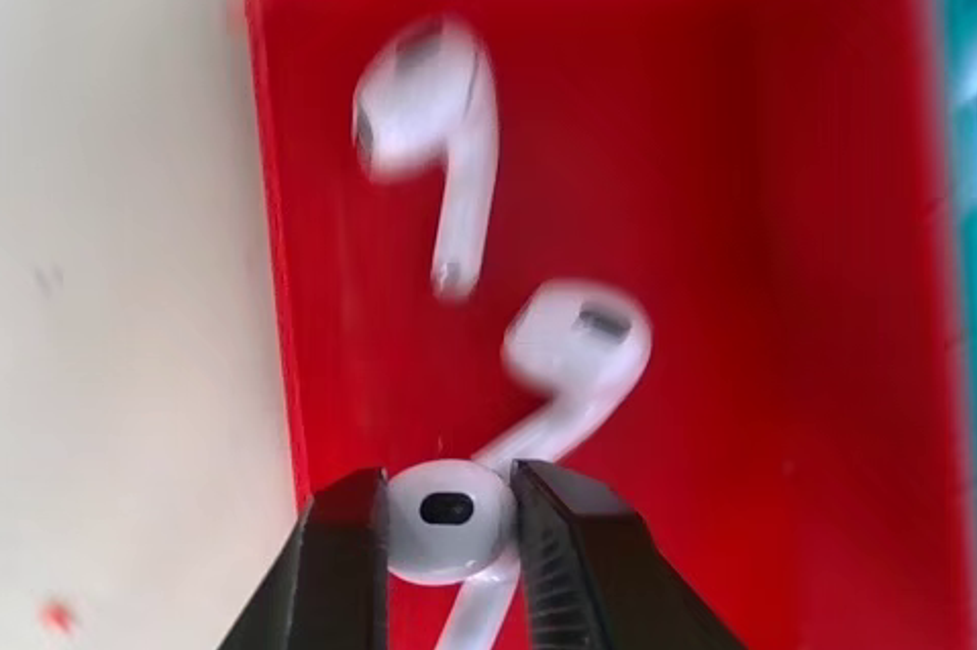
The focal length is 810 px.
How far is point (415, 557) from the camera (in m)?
0.096
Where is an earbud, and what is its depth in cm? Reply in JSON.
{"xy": [425, 98], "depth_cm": 13.0}
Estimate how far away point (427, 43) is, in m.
0.131
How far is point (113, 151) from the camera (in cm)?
13.9
